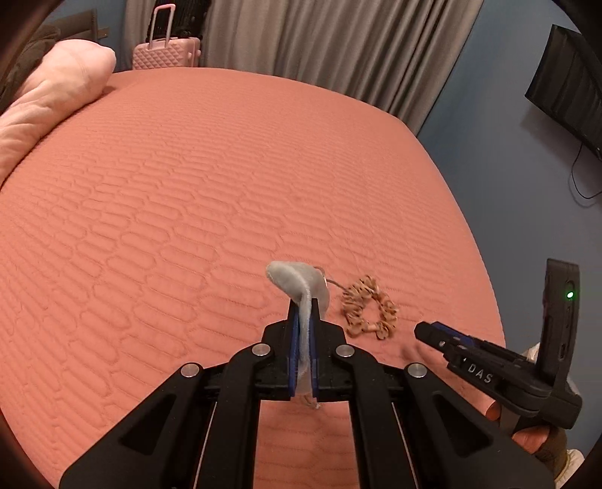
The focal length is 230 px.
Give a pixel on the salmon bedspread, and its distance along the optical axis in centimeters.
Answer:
[188, 211], 27.3 centimeters

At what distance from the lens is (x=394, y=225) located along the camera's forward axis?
0.37m

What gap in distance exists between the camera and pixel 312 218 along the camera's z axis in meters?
0.32

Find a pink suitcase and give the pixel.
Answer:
[166,53]

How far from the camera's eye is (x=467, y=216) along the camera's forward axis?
1.01 metres

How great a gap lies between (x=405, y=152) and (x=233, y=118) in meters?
0.50

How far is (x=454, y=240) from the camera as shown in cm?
40.5

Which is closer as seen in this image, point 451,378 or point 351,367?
point 351,367

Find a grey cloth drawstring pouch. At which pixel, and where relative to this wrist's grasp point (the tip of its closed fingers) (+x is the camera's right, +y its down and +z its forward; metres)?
[301,286], offset (-0.002, -0.014, -0.016)

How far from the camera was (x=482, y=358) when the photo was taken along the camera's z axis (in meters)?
0.12

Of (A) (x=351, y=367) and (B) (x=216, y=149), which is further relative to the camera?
(B) (x=216, y=149)

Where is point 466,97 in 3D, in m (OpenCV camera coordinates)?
(1.054, -0.968, 1.009)

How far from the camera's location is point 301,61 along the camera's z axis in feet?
3.58

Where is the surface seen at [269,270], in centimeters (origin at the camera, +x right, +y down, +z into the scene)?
(-1.9, 1.3, 12.0)

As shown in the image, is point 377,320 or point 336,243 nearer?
point 377,320

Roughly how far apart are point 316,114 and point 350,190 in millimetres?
363

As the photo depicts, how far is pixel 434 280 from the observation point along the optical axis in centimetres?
31.6

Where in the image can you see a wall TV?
(564, 83)

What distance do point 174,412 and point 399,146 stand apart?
0.78 m

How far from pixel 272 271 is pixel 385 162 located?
50.5cm

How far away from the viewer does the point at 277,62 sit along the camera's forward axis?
106.8cm
